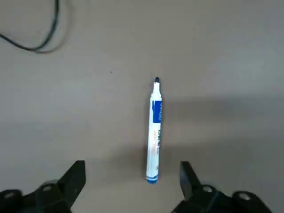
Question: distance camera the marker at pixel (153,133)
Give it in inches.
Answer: 8.7 inches

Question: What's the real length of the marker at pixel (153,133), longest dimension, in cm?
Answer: 13.7 centimeters

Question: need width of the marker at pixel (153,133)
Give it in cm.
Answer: 1.7 centimeters

